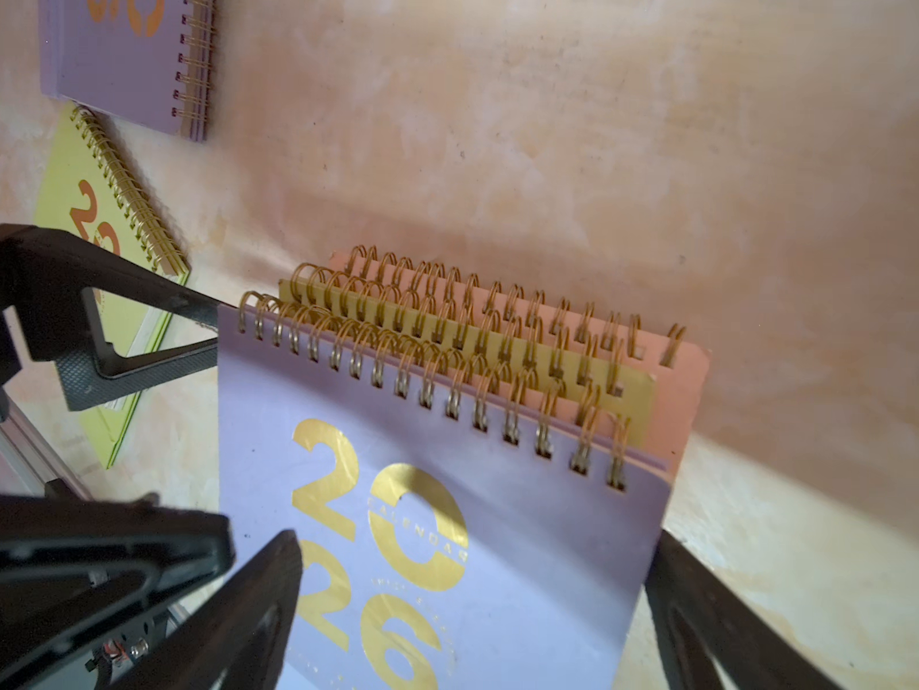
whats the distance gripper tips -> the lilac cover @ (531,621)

roughly 2.6 centimeters

